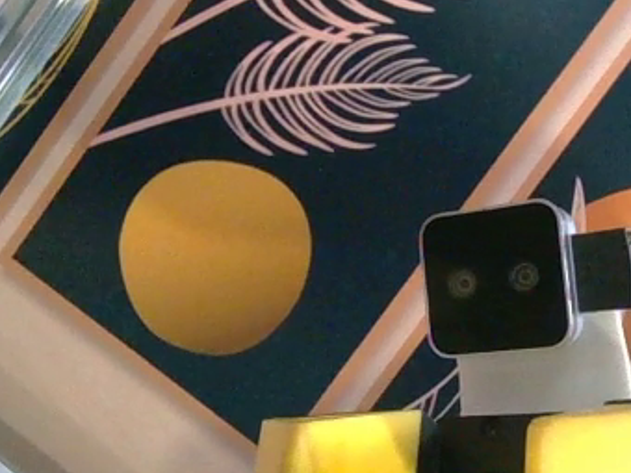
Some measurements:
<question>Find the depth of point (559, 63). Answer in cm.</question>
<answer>62.9cm</answer>
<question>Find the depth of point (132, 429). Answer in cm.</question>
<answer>68.9cm</answer>
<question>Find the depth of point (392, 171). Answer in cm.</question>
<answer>65.5cm</answer>
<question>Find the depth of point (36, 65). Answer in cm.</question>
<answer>71.8cm</answer>
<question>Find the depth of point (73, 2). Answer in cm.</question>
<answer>71.0cm</answer>
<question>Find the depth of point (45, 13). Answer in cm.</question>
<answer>70.3cm</answer>
